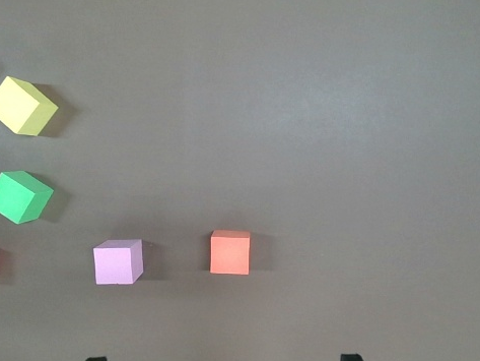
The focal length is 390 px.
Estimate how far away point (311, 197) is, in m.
0.670
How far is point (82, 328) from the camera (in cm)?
71.7
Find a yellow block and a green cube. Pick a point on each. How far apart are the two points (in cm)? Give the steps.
Yellow block: pixel (17, 103), depth ≈ 59.1 cm
Green cube: pixel (17, 196), depth ≈ 61.5 cm
Difference in the image plane ≈ 14.1 cm
Depth difference = 61.5 - 59.1 = 2.4 cm
Total distance = √(difference in the image plane² + depth difference²) = √(14.1² + 2.4²) = 14.3 cm
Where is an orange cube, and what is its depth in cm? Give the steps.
Location: (229, 245)
Edge pixels: (211, 251), (249, 252)
Apparent size = √((249 - 211)² + (252 - 251)²) = 38 px
True size ≈ 6.0 cm
Distance = focal length × true size / apparent size = 390 × 6.0 / 38 = 61.6 cm
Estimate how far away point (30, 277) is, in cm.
70.1
